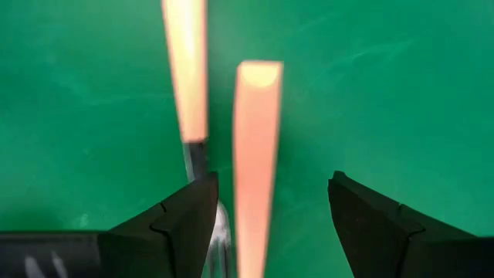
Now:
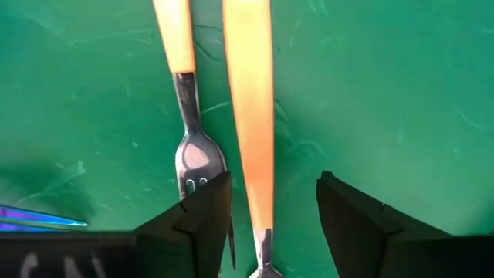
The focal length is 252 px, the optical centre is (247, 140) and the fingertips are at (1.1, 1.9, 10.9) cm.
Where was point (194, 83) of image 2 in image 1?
[203, 149]
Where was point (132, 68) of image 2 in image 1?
[147, 128]
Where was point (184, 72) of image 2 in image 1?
[195, 142]
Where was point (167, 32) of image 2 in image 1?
[182, 106]
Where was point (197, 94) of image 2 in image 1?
[207, 157]
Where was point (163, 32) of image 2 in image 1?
[179, 104]
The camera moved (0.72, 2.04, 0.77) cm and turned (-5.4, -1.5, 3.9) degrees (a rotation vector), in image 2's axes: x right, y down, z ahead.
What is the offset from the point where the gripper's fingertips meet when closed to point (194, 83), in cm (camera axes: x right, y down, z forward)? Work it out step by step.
In image 1: (203, 149)
Lens distortion: small
Without the rotation = (203, 149) rotated by (5.4, 1.5, -3.9) degrees = (210, 128)
Shift in y = 128 − 83 = 45 px
Pixels from centre = 128 − 140 = -12 px
Depth = (focal length × move down − pixels from centre × move ahead) / shift = (252 × 2.04 − (-12) × 0.77) / 45 = (514.08 − (-9.24)) / 45 = 523.32 / 45 = 11.6 cm
Right of the camera = (x − centre x) × depth / focal length = (194 − 247) × 11.6 / 252 = -2.4 cm
Down from the camera = (y − centre y) × depth / focal length = (83 − 140) × 11.6 / 252 = -2.6 cm
Offset = (right, down, depth) − fingertips = (-2.4, -2.6, 11.6) − (1.1, 1.9, 10.9) = (-3.5, -4.5, 0.7) cm
Between the fingers? no
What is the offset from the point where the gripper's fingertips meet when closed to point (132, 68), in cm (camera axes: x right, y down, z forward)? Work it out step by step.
In image 1: (147, 128)
Lens distortion: small
Without the rotation = (147, 128) rotated by (5.4, 1.5, -3.9) degrees = (152, 111)
Shift in y = 111 − 68 = 43 px
Pixels from centre = 111 − 140 = -29 px
Depth = (focal length × move down − pixels from centre × move ahead) / shift = (252 × 2.04 − (-29) × 0.77) / 43 = (514.08 − (-22.33)) / 43 = 536.41 / 43 = 12.5 cm
Right of the camera = (x − centre x) × depth / focal length = (132 − 247) × 12.5 / 252 = -5.7 cm
Down from the camera = (y − centre y) × depth / focal length = (68 − 140) × 12.5 / 252 = -3.6 cm
Offset = (right, down, depth) − fingertips = (-5.7, -3.6, 12.5) − (1.1, 1.9, 10.9) = (-6.8, -5.5, 1.6) cm
Between the fingers? no
